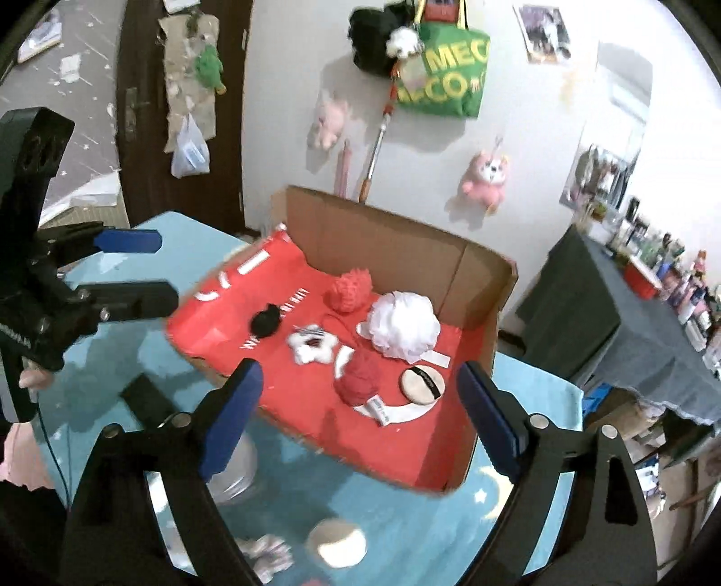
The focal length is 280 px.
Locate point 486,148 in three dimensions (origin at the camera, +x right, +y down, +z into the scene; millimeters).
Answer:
(523, -568, 946)

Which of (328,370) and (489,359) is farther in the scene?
(328,370)

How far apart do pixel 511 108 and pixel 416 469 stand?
1.18 metres

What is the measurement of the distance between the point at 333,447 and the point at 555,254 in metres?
1.20

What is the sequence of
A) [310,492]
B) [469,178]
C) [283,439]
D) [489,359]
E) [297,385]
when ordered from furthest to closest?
[469,178] > [297,385] > [489,359] > [283,439] > [310,492]

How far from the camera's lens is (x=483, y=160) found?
0.93 metres

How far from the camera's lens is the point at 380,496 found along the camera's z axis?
0.701 ft

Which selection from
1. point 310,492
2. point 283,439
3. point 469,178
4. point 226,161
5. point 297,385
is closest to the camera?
point 310,492

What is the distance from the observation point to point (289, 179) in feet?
4.84

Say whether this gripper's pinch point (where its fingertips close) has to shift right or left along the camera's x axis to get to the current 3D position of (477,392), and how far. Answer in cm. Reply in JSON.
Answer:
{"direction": "right", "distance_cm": 4.2}

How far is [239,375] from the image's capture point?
0.09 m

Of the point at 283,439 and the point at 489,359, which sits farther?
the point at 489,359

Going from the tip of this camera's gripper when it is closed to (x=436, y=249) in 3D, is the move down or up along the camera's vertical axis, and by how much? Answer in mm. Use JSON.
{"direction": "up", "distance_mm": 87}

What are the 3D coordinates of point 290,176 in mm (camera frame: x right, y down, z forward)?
(-384, -630, 1461)

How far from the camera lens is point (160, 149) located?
972 millimetres

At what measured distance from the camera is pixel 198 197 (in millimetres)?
1353

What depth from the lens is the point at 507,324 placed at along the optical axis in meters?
1.33

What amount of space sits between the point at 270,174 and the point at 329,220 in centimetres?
134.5

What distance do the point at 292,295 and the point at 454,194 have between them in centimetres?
97.8

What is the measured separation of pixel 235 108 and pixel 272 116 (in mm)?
267

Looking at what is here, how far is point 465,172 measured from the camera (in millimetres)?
1048

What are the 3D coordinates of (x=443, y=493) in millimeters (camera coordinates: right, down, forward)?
(70, 170, 176)

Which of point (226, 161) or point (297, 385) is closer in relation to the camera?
point (297, 385)

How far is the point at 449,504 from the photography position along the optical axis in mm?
207

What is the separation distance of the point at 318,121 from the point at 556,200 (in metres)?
1.12

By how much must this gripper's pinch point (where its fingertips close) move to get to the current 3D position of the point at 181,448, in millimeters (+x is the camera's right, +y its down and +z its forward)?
(-50, 8, -73)

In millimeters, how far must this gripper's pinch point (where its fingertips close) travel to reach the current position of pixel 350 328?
249
